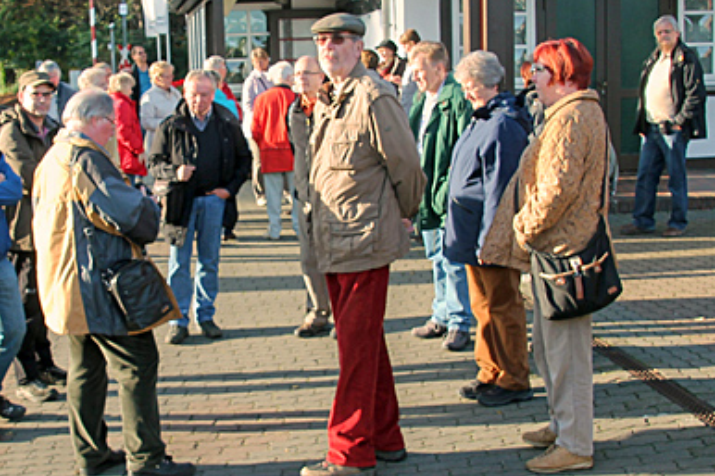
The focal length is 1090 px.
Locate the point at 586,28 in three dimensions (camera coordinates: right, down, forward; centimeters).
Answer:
(285, -263, 1400)

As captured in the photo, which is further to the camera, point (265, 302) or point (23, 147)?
point (265, 302)

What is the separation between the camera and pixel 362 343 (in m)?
4.77

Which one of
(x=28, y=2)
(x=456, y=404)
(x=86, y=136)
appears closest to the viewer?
(x=86, y=136)

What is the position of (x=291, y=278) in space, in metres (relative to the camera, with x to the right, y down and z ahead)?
(-0.57, 0.35, 9.48)

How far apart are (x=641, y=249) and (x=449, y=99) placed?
164 inches

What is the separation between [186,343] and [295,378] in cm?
121

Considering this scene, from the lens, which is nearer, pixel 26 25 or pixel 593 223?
pixel 593 223

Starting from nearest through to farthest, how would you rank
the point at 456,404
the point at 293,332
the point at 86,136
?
1. the point at 86,136
2. the point at 456,404
3. the point at 293,332

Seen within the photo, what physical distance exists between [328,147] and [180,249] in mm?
2778

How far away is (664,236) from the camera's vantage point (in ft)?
35.1

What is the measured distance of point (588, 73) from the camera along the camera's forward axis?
4854 millimetres

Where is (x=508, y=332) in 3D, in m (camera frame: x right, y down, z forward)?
(0.79, 0.50, 5.90)

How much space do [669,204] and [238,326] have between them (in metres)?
6.05

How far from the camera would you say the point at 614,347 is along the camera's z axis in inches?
271

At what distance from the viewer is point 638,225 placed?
1080 cm

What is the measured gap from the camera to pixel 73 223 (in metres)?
4.65

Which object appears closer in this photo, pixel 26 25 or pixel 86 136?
pixel 86 136

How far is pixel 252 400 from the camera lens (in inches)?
237

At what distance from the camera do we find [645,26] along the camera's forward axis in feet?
46.9

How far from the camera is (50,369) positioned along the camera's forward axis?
258 inches

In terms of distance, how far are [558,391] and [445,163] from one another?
6.70 feet

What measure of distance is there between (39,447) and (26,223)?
136 cm
